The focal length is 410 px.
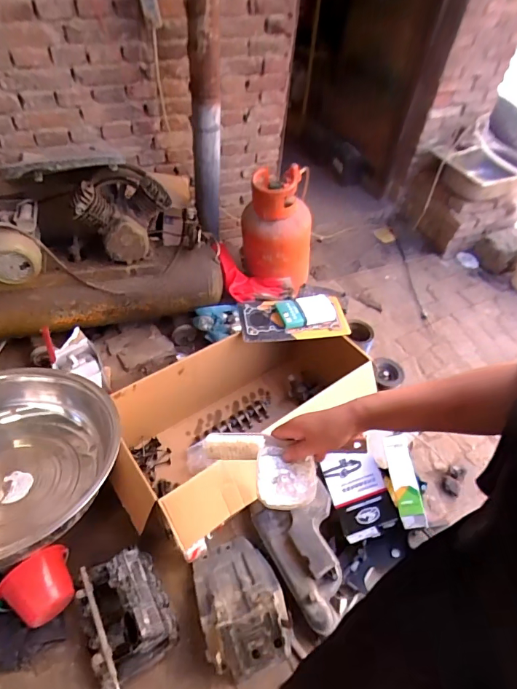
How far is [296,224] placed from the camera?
1.825 meters

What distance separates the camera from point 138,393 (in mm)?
1331

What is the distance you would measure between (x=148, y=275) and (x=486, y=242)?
1.941 meters

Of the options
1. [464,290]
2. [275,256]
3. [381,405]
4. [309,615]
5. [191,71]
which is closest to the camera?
[381,405]

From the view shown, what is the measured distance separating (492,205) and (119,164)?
2015 mm

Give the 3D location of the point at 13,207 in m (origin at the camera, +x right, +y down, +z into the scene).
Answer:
(-0.833, -0.464, 1.408)

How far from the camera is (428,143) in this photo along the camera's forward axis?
2.293 meters

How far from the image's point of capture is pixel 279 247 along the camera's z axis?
180.6 cm

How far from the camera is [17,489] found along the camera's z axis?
3.687 feet

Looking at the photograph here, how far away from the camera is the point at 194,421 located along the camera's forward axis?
1593 mm

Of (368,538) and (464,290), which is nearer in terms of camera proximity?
(368,538)

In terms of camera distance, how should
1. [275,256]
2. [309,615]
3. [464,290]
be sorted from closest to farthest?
1. [309,615]
2. [275,256]
3. [464,290]

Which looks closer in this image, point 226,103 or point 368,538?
point 368,538

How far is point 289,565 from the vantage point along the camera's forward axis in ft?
3.991

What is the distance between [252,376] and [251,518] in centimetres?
55.1

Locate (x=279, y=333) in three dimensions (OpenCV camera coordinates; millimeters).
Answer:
(77, -40, 1479)

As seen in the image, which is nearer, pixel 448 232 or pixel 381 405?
pixel 381 405

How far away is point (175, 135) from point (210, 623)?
1.835 m

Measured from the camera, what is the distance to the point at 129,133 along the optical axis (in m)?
1.774

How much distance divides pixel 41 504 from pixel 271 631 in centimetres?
70.5

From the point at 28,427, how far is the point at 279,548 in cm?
85.0

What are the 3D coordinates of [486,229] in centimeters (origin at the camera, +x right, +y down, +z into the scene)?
(131.0, -65.8, 237.8)

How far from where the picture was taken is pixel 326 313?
1549 millimetres
